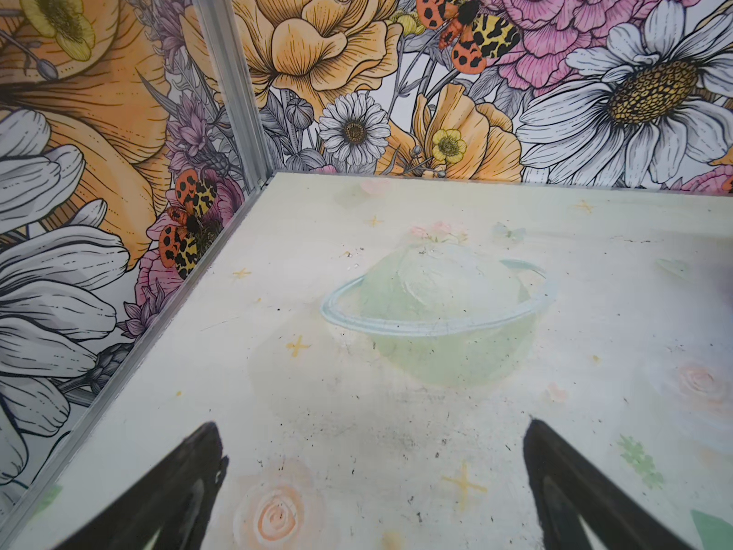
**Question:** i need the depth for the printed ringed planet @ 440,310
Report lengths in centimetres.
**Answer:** roughly 34.2 cm

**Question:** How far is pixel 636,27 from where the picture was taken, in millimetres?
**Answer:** roughly 383 mm

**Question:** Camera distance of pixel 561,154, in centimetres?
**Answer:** roughly 50.4 cm

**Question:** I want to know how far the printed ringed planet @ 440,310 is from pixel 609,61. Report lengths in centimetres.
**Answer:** roughly 41.1 cm

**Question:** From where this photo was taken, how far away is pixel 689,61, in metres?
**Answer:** roughly 0.395 m

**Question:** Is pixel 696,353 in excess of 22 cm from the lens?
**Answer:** yes

